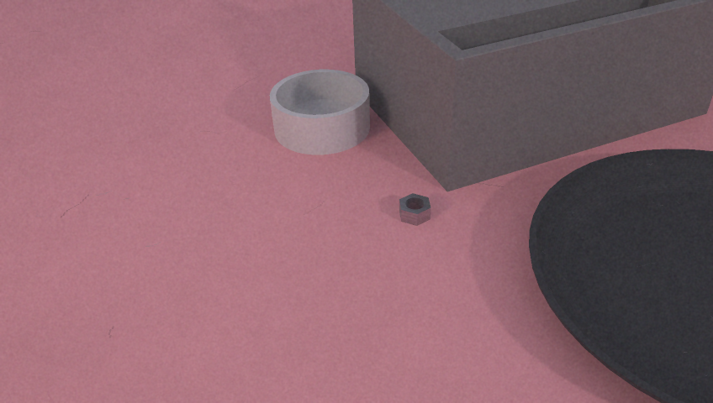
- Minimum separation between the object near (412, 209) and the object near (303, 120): 5 centimeters
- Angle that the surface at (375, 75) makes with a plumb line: 0°
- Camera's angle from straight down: 52°
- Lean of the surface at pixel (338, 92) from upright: 0°
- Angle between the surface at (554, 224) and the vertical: 57°
